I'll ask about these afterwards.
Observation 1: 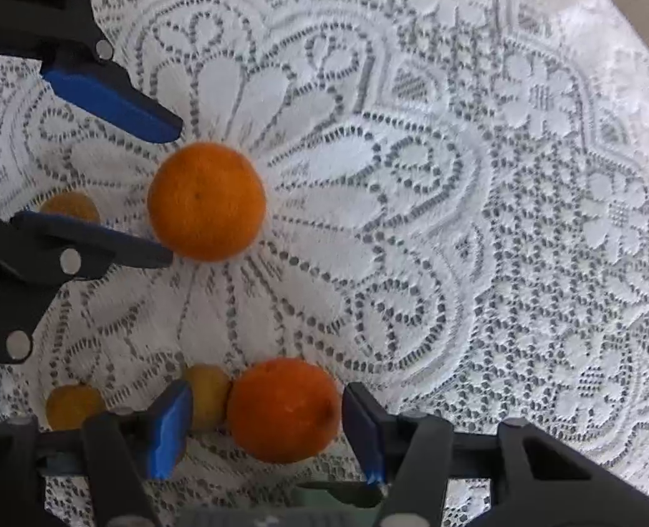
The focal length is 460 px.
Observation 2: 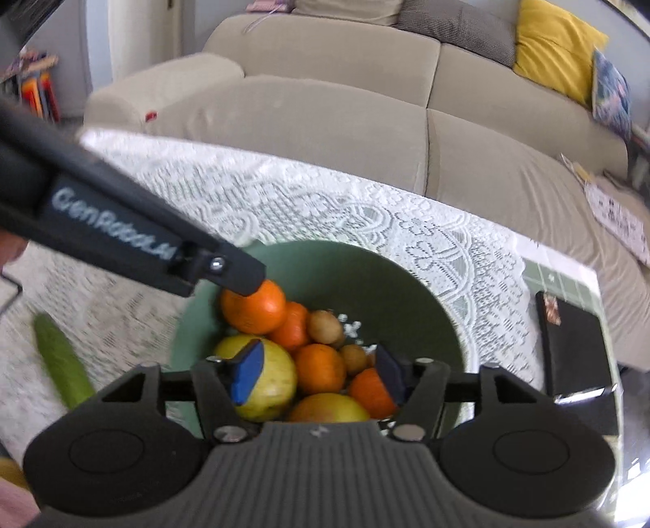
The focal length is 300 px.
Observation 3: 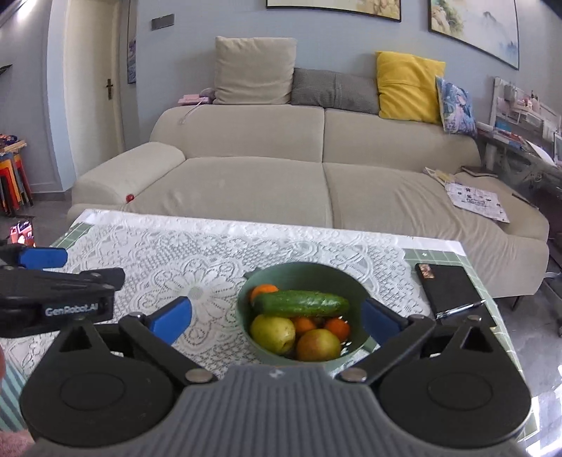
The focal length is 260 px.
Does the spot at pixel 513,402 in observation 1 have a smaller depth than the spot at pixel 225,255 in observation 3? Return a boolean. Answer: true
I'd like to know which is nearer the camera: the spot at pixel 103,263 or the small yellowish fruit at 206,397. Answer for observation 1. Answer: the spot at pixel 103,263
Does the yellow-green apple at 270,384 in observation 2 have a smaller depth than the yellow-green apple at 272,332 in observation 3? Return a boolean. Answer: true
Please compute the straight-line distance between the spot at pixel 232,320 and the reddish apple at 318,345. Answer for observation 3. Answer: approx. 16.6 centimeters
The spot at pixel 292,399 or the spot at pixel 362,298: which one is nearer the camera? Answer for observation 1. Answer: the spot at pixel 292,399
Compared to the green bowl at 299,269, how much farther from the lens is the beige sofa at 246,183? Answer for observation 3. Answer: approx. 51.2 centimeters
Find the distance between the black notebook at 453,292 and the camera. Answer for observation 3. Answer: approx. 45.9 centimeters
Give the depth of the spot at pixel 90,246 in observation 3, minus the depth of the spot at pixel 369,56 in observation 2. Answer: -31.7 centimeters
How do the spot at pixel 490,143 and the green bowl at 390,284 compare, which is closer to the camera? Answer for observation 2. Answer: the green bowl at 390,284
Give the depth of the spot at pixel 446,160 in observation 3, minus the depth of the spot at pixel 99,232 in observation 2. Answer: 116.7 centimeters
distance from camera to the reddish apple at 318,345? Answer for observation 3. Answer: approx. 32.3 centimeters
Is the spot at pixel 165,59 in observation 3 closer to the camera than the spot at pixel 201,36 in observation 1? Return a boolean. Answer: false
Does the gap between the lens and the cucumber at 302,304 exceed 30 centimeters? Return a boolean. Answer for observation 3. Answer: true
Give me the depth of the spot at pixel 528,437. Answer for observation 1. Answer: approx. 8.4 centimeters
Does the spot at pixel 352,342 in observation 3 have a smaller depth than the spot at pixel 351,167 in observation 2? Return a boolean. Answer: true
